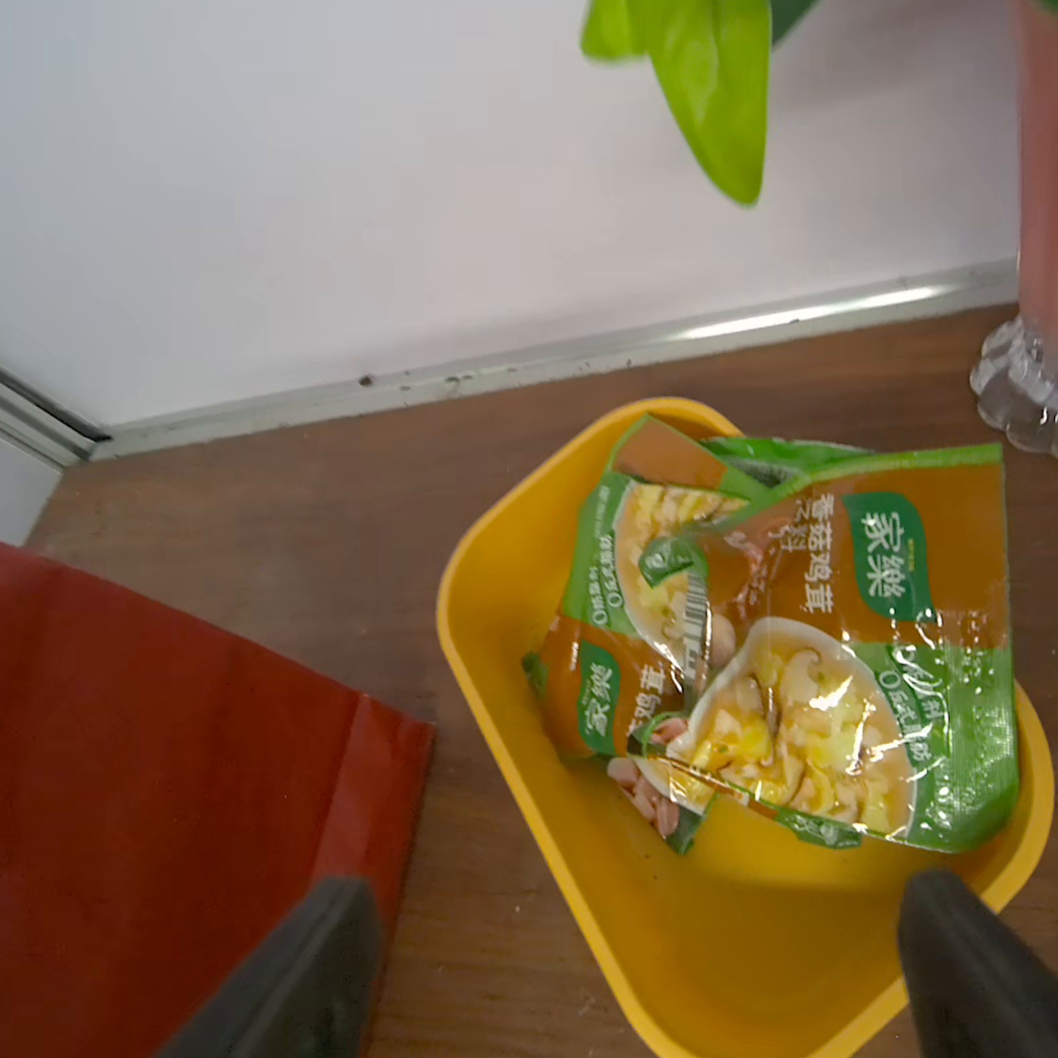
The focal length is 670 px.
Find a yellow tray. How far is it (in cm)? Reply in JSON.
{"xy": [740, 936], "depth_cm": 26.6}
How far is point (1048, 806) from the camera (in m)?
0.21
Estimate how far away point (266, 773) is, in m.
0.25
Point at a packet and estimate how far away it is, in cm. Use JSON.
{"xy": [846, 724], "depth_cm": 23.5}
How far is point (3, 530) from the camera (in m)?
0.60
